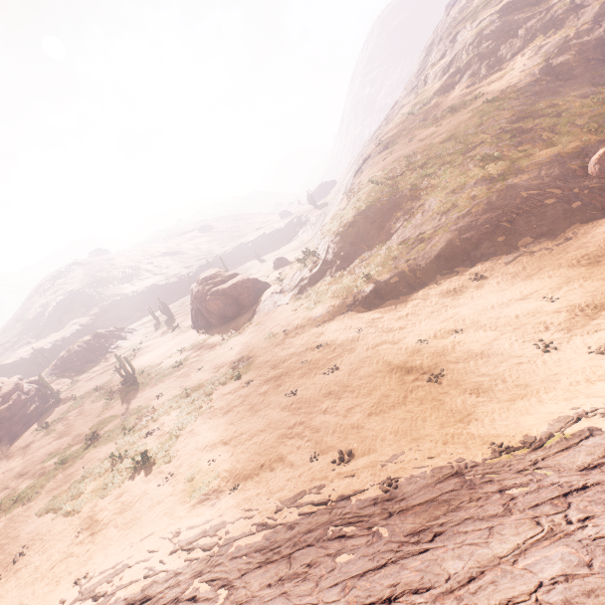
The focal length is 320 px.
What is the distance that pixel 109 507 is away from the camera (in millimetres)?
13134

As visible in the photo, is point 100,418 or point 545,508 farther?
point 100,418

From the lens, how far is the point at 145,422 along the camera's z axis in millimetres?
19130

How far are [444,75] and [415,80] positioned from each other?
17598 mm

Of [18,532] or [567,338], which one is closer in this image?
[567,338]

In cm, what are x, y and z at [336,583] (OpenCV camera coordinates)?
(48, 391, 442)

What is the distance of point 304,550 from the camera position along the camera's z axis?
19.9 ft

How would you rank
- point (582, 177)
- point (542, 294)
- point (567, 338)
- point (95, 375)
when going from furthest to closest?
1. point (95, 375)
2. point (582, 177)
3. point (542, 294)
4. point (567, 338)

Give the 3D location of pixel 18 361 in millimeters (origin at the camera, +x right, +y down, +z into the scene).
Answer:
(-52693, 11000, 59505)

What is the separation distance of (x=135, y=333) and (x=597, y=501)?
53.5m

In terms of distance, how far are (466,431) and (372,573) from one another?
218 inches

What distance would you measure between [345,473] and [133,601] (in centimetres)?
557

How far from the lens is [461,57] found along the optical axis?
37.6 m

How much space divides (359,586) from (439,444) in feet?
17.6

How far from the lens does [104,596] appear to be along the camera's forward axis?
7.82m

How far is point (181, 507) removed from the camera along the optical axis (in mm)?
11155

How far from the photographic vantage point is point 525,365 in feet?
33.3

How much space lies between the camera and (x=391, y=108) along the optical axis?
189 ft

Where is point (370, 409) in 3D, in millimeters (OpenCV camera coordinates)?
(2484, 3883, 11537)

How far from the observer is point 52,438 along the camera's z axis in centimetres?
2382

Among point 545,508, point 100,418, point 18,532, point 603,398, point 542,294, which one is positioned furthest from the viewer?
point 100,418

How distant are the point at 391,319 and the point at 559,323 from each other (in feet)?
23.4
